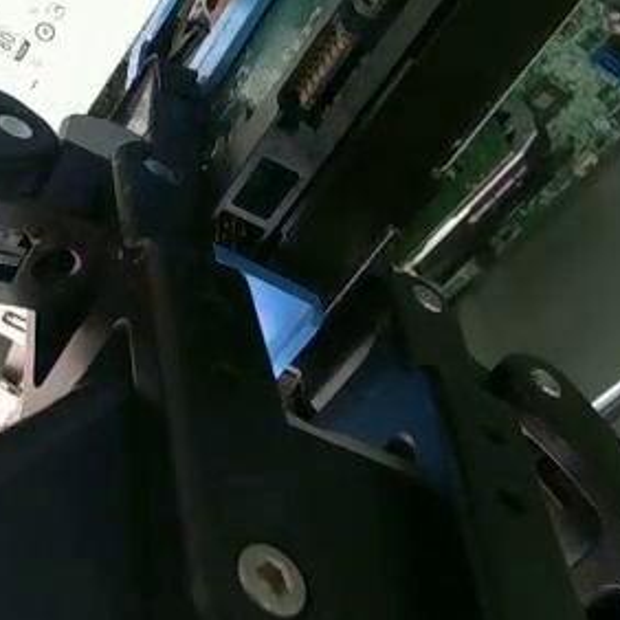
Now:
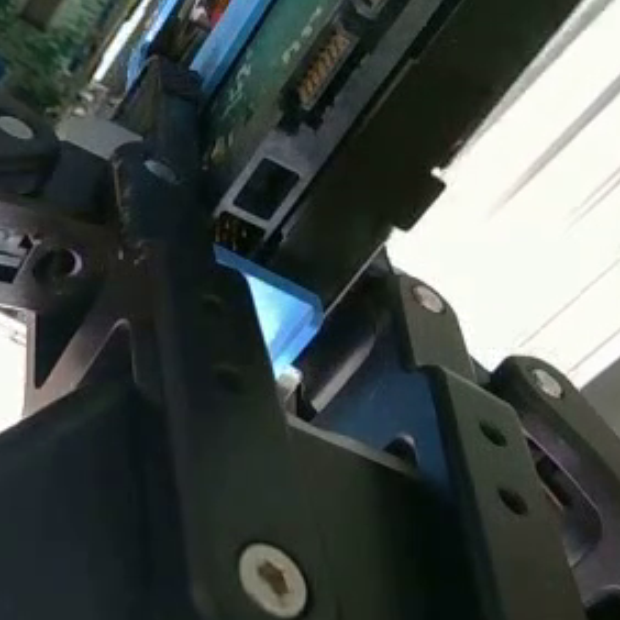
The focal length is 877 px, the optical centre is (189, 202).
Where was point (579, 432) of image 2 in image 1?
on the gripper
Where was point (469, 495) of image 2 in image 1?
on the gripper
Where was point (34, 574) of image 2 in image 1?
on the gripper
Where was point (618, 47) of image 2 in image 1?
out of view
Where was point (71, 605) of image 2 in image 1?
on the gripper
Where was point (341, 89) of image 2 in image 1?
moved
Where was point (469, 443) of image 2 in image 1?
on the gripper
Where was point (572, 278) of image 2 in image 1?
out of view
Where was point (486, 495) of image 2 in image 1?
on the gripper
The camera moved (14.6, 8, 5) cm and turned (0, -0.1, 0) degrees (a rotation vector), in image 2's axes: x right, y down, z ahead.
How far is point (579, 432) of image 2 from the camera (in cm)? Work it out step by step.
Match in image 1: it moves with the camera, so can't triangulate
Depth by eye ≈ 10.9 cm
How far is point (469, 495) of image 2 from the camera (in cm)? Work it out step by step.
Match in image 1: it moves with the camera, so can't triangulate
Depth by eye ≈ 8.2 cm
